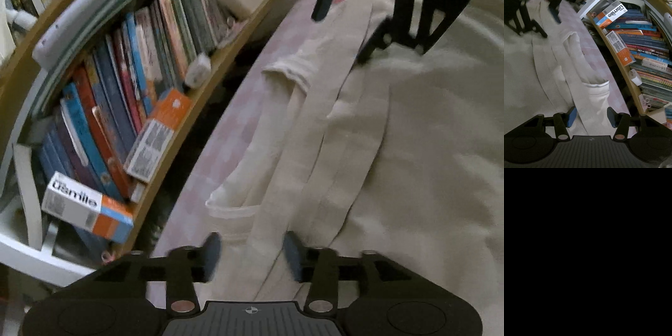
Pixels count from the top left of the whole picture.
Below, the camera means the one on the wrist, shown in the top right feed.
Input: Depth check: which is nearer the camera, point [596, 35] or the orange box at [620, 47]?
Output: the orange box at [620, 47]
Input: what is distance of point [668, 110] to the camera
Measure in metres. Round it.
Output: 0.27 metres
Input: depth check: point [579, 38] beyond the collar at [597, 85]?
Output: yes
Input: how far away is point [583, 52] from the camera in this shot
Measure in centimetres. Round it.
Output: 26 centimetres
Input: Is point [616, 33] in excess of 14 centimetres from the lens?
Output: yes
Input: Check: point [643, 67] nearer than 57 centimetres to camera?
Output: yes
